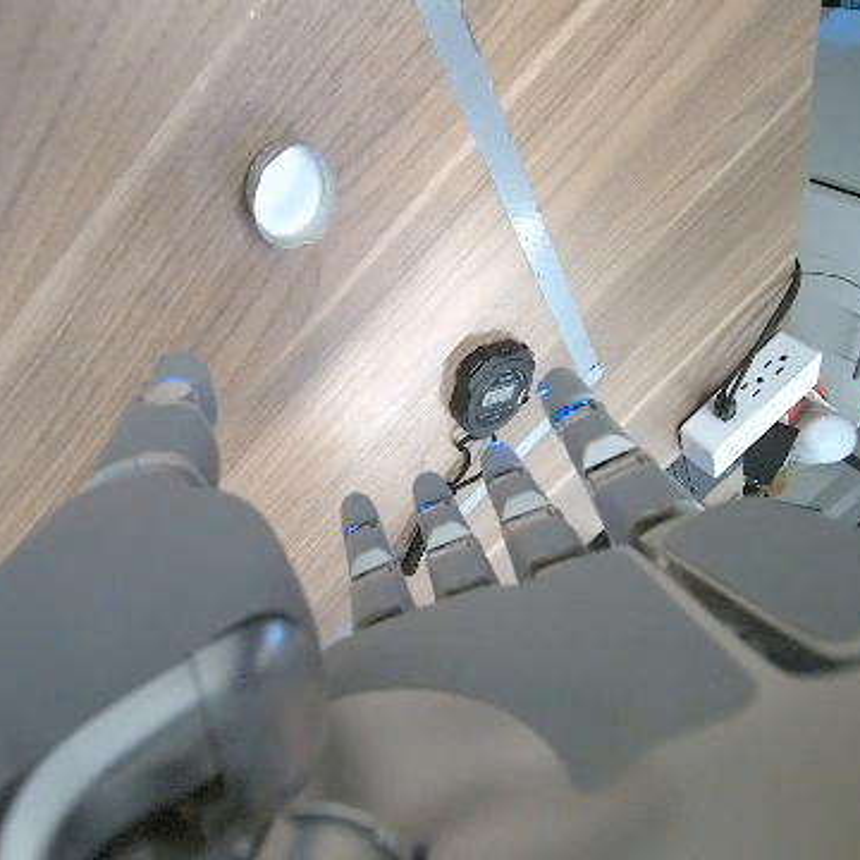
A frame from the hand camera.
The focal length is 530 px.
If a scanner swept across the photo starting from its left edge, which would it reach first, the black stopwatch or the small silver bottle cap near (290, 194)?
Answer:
the small silver bottle cap
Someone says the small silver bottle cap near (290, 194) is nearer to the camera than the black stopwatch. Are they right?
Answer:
yes
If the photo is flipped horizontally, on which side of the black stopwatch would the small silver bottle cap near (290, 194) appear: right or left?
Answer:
right
